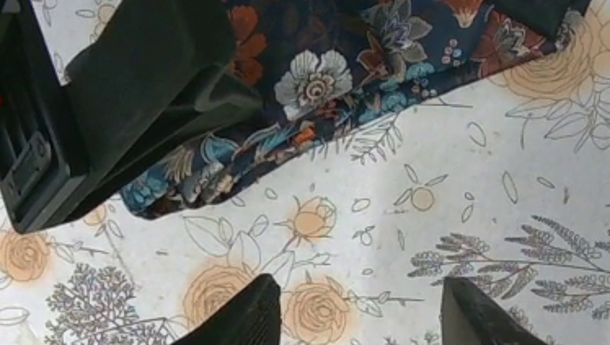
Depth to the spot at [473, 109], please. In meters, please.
Around 0.278 m
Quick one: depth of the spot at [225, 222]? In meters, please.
Around 0.308 m
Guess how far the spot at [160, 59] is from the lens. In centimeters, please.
Around 13.0 cm
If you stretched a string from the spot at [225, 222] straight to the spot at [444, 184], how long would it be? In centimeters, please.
Around 9.6 cm
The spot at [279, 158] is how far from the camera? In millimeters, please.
Around 273 mm
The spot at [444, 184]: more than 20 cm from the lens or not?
Yes
